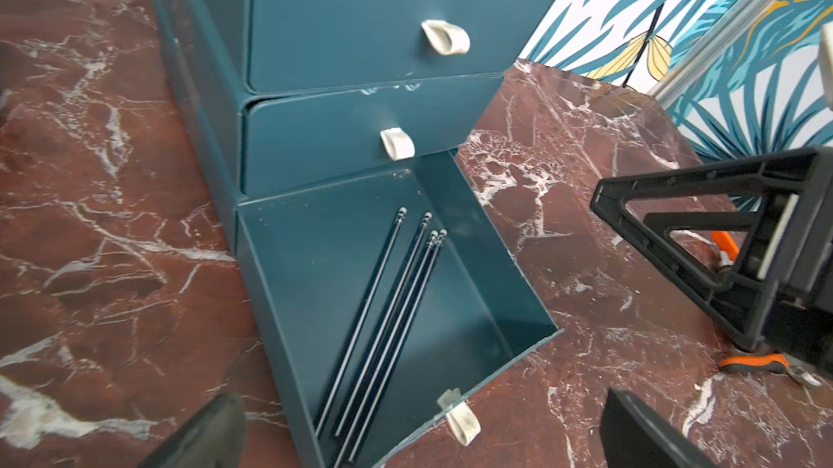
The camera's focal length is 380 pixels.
### need to line the fingers up with the drawer at pixel [312, 137], which way, left or right?
A. left
B. right
A

### Give the along-axis distance from the fingertip plane to the drawer at pixel [312, 137].
A. 5.5 in
B. 7.9 in
C. 3.9 in
D. 2.8 in
A

